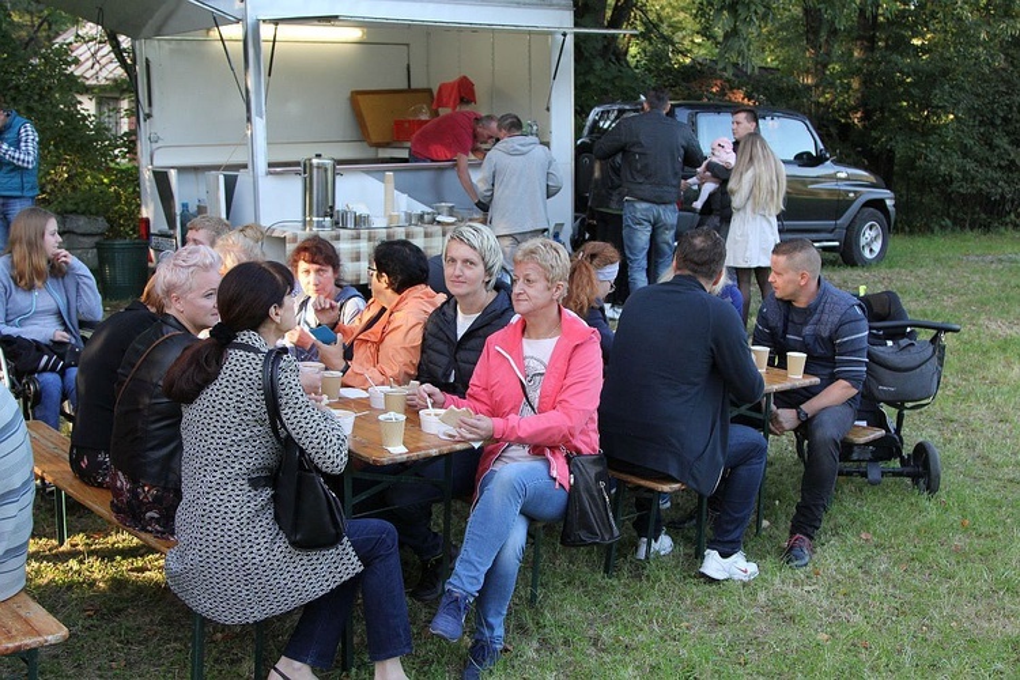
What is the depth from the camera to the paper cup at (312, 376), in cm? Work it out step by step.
Opposite edges: (310, 361), (310, 395)
Actual size across the view ≈ 10.9 cm
Size in pixels = 395 - 361 = 34 px
Focal length ≈ 1110 px
Distance = focal length * actual size / size in pixels = 1110 * 10.9 / 34 = 355.9 cm
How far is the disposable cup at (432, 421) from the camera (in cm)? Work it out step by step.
Opposite edges: (420, 428), (450, 428)
Actual size across the view ≈ 9.7 cm
Size in pixels = 450 - 420 = 30 px
Distance = focal length * actual size / size in pixels = 1110 * 9.7 / 30 = 358.9 cm
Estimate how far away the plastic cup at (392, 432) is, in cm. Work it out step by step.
Opposite edges: (392, 412), (392, 451)
Actual size across the view ≈ 12.2 cm
Size in pixels = 451 - 412 = 39 px
Distance = focal length * actual size / size in pixels = 1110 * 12.2 / 39 = 347.2 cm
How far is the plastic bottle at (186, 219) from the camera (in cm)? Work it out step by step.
Opposite edges: (185, 201), (185, 234)
Actual size across the view ≈ 26.7 cm
Size in pixels = 234 - 201 = 33 px
Distance = focal length * actual size / size in pixels = 1110 * 26.7 / 33 = 898.1 cm
